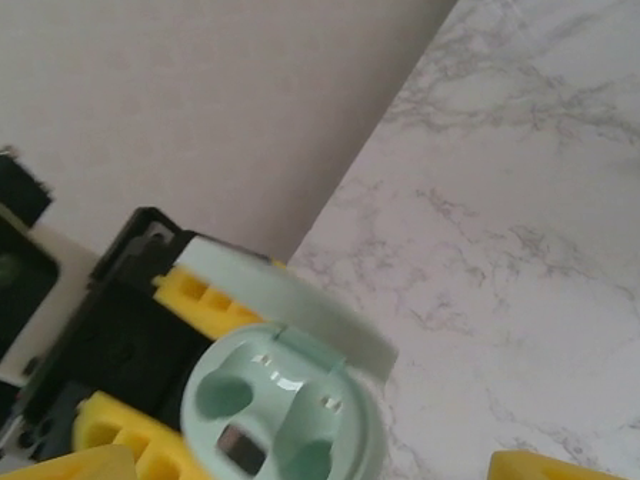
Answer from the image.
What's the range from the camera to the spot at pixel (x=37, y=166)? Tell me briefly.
Around 61.3 centimeters.
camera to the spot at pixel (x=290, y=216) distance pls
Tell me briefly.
80.8 centimeters from the camera.
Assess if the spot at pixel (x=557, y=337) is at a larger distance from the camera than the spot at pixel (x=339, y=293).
no
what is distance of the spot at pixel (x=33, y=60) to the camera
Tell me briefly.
58.1 centimeters or so.
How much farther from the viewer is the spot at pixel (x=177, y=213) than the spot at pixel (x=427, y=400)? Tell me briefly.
Around 22.4 centimeters, I think.
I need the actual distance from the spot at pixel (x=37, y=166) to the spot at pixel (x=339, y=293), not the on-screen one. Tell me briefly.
Best guess: 36.6 centimeters.
